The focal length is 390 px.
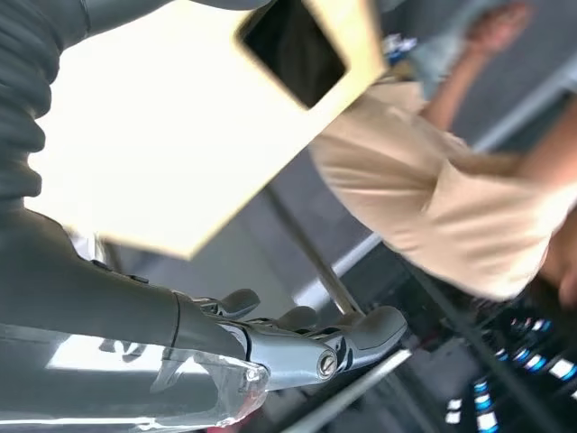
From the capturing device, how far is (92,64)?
0.32m

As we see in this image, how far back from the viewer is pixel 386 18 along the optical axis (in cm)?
44.7

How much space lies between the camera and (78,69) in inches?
12.51

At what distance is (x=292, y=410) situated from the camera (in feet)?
2.90

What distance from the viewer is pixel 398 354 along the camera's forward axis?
853mm

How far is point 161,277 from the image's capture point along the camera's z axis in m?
1.96

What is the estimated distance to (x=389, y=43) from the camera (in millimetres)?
482
